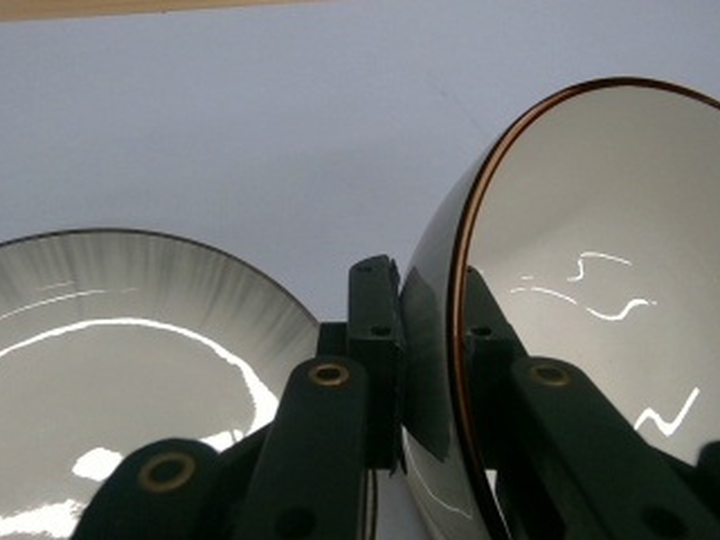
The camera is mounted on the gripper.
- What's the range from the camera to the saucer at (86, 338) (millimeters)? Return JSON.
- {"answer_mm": 185}
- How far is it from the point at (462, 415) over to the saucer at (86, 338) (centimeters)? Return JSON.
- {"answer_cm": 16.6}
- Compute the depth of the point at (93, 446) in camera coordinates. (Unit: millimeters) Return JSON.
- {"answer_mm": 173}
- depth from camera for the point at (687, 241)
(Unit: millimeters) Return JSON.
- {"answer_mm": 107}
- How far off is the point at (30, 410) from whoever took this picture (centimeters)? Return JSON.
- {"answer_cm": 17.2}
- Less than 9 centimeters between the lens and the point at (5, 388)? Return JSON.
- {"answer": false}
